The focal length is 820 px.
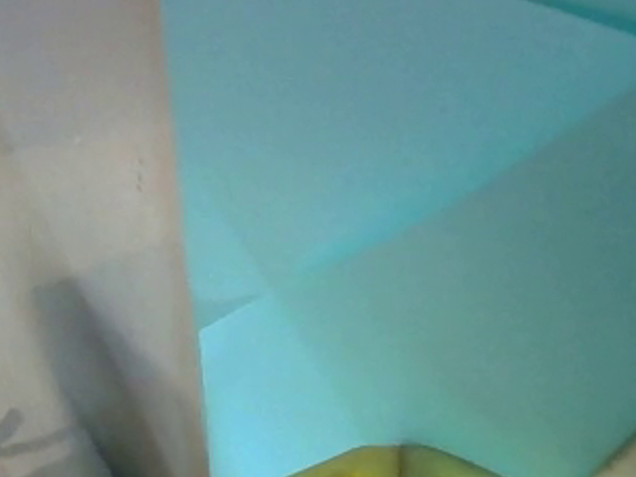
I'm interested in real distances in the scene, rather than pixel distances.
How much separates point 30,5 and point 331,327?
0.094 metres

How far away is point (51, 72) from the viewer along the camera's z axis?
0.155 m

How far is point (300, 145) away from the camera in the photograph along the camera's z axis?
9.3cm

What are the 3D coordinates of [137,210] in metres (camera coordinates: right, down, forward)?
(-0.030, -0.005, 0.143)

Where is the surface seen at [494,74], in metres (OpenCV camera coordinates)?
(0.015, -0.014, 0.066)

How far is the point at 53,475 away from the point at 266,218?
20.8cm

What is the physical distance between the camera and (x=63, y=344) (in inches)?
8.34

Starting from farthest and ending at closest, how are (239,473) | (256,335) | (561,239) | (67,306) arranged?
(67,306) > (239,473) > (256,335) > (561,239)

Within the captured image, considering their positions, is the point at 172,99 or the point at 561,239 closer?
the point at 561,239

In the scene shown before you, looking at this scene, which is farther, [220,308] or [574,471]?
[220,308]

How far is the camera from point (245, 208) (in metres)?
0.107

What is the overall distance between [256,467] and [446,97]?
7.7 cm

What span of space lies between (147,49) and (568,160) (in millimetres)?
74

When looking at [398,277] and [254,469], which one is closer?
[398,277]

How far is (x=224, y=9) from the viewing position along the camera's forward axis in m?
0.097

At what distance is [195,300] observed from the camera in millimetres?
129

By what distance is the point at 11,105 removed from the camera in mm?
184

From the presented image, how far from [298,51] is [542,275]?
0.120ft

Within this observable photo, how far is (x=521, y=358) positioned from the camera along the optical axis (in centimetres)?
7.4

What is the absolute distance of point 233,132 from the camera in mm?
105

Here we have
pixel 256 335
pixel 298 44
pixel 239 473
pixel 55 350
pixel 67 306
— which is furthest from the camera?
pixel 55 350

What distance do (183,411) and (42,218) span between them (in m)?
0.063

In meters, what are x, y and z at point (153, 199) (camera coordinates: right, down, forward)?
(-0.026, -0.006, 0.135)
